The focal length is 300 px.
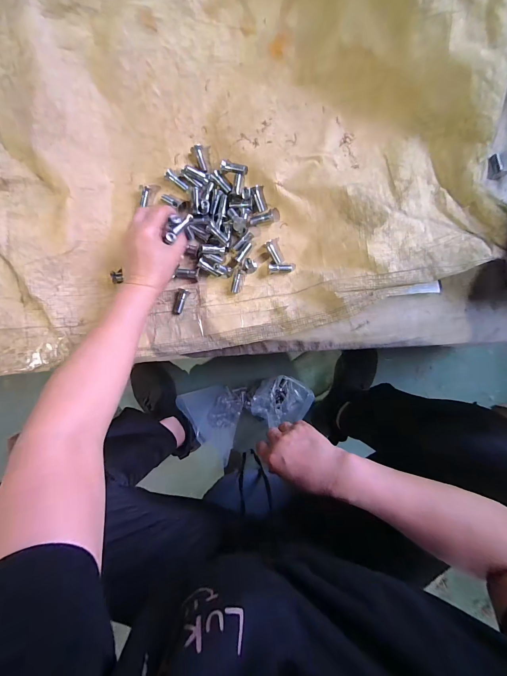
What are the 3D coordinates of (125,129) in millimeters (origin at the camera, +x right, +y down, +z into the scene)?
(-187, -305, 432)

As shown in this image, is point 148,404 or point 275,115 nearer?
point 275,115

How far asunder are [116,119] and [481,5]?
0.482 metres

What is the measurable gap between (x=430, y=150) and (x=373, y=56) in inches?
5.85

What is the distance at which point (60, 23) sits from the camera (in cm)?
38.4

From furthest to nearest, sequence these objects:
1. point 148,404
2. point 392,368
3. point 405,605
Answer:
point 392,368, point 148,404, point 405,605

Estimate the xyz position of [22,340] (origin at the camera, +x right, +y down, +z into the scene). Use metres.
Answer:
(-0.325, 0.003, 0.415)

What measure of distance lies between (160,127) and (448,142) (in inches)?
16.58

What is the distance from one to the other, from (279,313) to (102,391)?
0.799 ft

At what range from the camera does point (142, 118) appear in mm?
435

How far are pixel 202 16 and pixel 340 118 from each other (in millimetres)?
236

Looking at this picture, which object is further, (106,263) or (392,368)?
(392,368)

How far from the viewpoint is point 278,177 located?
426 mm

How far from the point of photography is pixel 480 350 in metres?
0.764

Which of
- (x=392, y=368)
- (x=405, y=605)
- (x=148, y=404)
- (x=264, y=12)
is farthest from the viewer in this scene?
(x=392, y=368)

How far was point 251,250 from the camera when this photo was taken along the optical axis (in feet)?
1.442

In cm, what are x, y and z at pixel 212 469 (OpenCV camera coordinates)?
(-9.9, 31.7, 71.3)

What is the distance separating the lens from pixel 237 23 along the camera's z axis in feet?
1.367

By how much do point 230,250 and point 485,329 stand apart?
16.07 inches

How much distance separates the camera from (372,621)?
0.212 metres

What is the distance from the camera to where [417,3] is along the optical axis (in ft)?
1.162

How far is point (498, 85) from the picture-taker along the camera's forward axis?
37.7 cm
